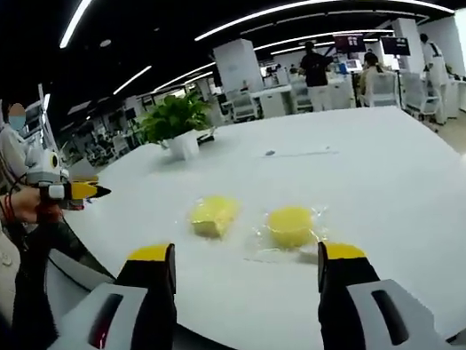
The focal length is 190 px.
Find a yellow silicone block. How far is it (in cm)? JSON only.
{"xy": [214, 214], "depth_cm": 38.5}
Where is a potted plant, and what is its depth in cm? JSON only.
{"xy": [170, 123], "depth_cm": 74.8}
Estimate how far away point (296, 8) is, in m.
3.485
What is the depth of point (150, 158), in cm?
120.9
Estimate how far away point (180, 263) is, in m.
0.322
